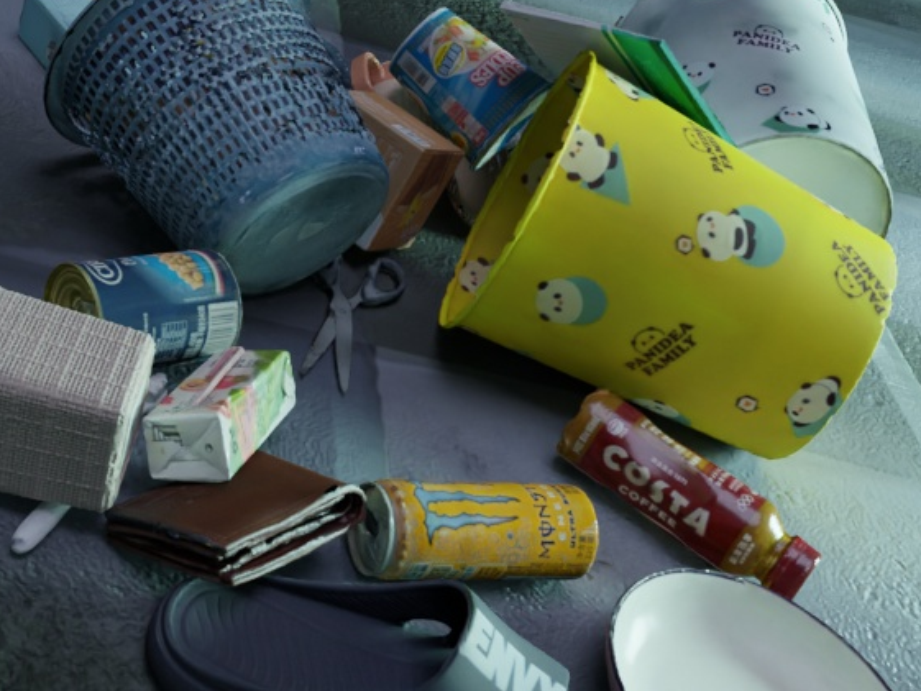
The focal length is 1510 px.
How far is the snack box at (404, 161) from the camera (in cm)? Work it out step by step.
Endpoints: (374, 93), (374, 252)
Real size ≈ 12.6 cm
Apparent size = 252 − 93 = 159 px
Depth = focal length × real size / apparent size = 1510 × 12.6 / 159 = 119.7 cm
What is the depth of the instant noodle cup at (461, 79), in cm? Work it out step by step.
Endpoints: (400, 43), (521, 131)
Real size ≈ 12.1 cm
Apparent size = √((521 − 400)² + (131 − 43)²) = 150 px
Depth = focal length × real size / apparent size = 1510 × 12.1 / 150 = 121.8 cm
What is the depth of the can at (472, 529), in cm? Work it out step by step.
Endpoints: (347, 533), (598, 533)
Real size ≈ 15.2 cm
Apparent size = 598 − 347 = 251 px
Depth = focal length × real size / apparent size = 1510 × 15.2 / 251 = 91.4 cm
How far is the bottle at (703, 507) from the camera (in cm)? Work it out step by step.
Endpoints: (574, 415), (807, 581)
Real size ≈ 19.0 cm
Apparent size = √((807 − 574)² + (581 − 415)²) = 286 px
Depth = focal length × real size / apparent size = 1510 × 19.0 / 286 = 100.3 cm
